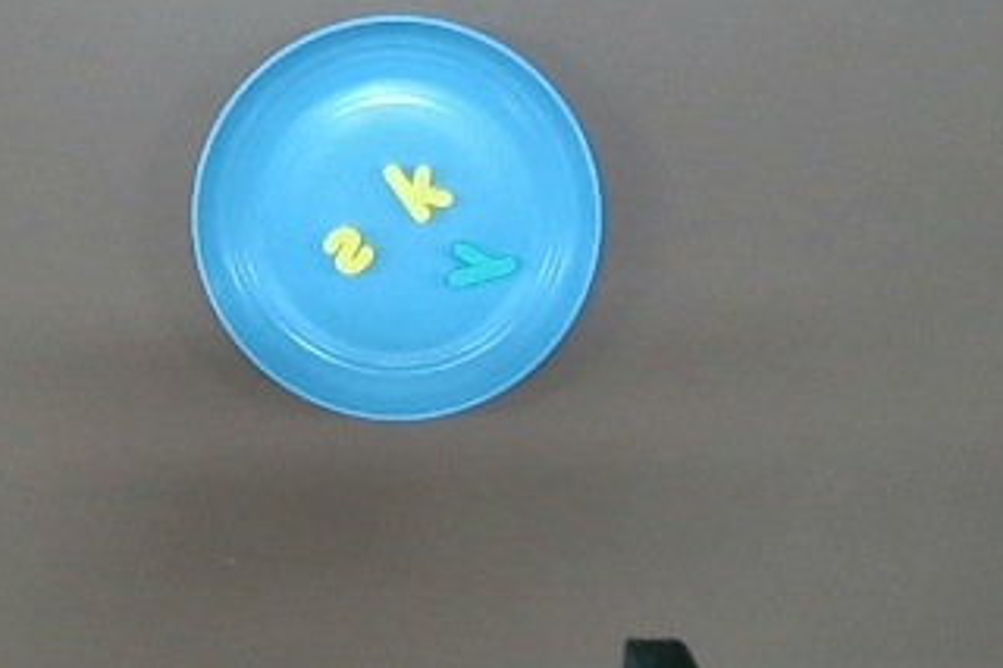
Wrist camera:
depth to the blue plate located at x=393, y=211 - 23.8 inches
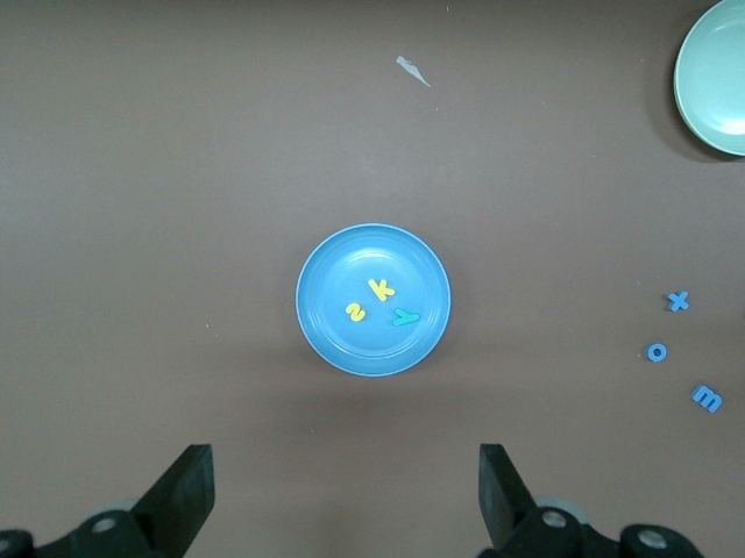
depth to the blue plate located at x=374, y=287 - 23.3 inches
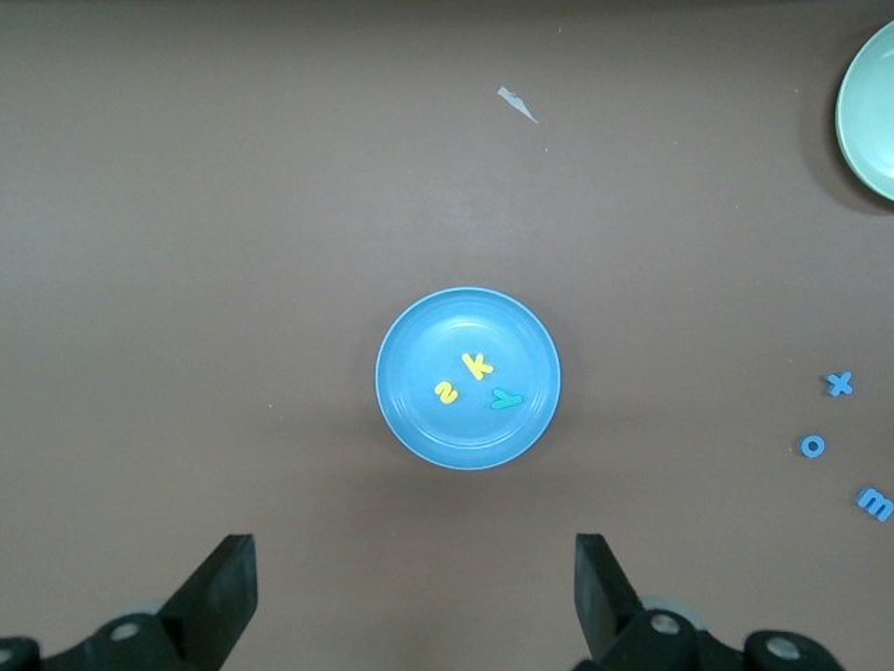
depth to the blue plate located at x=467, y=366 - 23.4 inches
